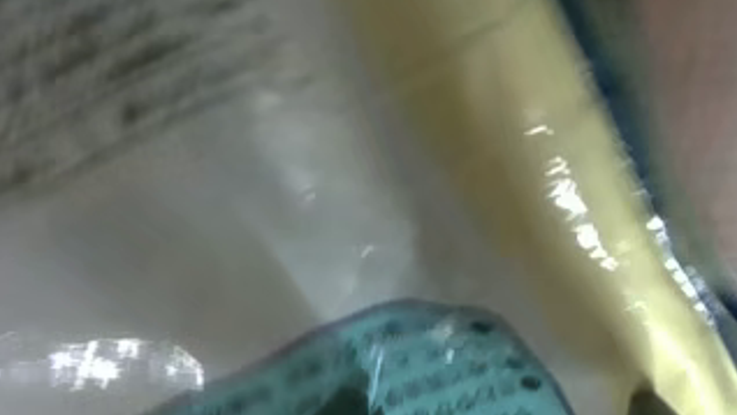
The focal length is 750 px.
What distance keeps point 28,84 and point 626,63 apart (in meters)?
0.077

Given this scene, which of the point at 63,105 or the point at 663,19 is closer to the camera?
the point at 663,19

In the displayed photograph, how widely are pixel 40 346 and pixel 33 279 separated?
0.013 m

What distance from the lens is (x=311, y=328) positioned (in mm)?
117

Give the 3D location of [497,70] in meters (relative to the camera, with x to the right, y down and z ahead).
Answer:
(0.016, -0.017, 0.090)

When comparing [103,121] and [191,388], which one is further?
[191,388]

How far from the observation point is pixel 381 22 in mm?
90

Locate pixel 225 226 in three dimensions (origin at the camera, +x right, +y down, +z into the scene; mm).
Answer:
(-19, 2, 111)

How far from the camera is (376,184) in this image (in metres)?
0.102

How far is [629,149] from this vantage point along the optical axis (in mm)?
95

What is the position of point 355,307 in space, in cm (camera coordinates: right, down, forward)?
(-0.1, 1.4, 11.3)

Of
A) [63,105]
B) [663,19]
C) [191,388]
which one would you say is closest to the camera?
[663,19]

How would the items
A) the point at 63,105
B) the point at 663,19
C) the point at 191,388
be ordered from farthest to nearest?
the point at 191,388, the point at 63,105, the point at 663,19

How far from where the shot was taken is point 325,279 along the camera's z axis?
0.367ft

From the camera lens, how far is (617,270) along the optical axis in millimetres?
100

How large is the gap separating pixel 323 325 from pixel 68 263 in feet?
0.125

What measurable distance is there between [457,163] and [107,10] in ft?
0.154

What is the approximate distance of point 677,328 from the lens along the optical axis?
4.11 inches

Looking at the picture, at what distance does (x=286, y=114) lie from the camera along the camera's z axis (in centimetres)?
10.0

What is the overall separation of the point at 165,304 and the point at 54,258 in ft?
0.055

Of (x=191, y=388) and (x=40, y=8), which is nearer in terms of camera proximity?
(x=40, y=8)

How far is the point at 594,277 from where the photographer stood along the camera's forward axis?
100mm

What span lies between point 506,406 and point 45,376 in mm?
73
